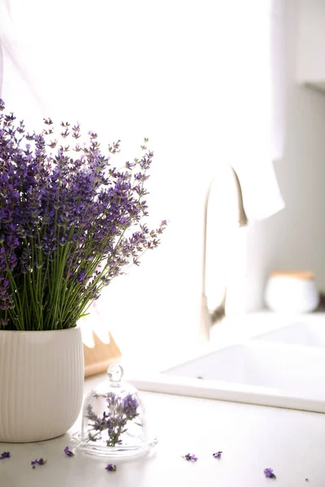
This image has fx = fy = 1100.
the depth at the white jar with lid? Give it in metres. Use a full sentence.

The range from the camera to the white jar with lid is 2.92 m.

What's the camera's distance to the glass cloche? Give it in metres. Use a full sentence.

The distance from the camera to the glass cloche is 1.47 m.

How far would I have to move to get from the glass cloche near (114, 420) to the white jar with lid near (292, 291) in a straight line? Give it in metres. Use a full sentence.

Taking depth into account, the glass cloche near (114, 420) and the white jar with lid near (292, 291) are 1.51 m apart.

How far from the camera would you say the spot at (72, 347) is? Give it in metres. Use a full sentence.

Looking through the camera, the spot at (72, 347) is about 1.49 m away.

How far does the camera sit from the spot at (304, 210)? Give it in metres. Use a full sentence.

The camera's distance to the spot at (304, 210) comes out to 3.40 m.

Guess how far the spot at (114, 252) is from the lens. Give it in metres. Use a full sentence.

Measured from the camera, the spot at (114, 252) is 1.48 m away.

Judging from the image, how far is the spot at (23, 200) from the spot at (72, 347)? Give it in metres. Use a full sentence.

Measured point to point, the spot at (23, 200) and the spot at (72, 347) are 0.21 m apart.

